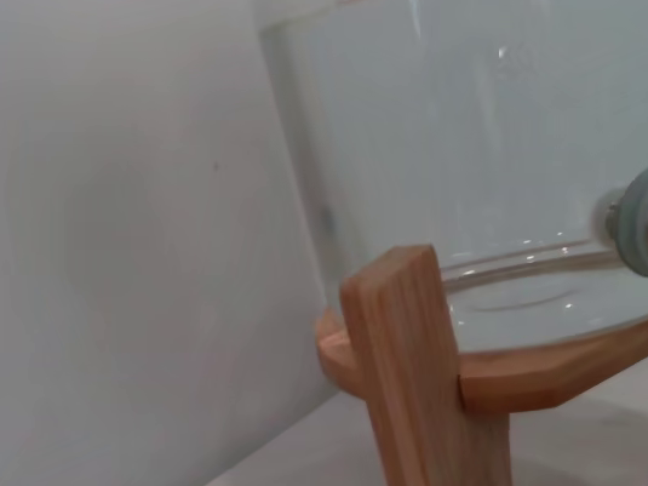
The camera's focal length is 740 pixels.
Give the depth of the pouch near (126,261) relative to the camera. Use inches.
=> Not in frame.
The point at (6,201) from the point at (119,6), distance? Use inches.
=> Around 4.4 inches.
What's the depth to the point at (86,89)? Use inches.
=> Around 14.2 inches.
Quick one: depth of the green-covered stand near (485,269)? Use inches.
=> Not in the image.
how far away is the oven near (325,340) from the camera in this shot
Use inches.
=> No oven in this image.
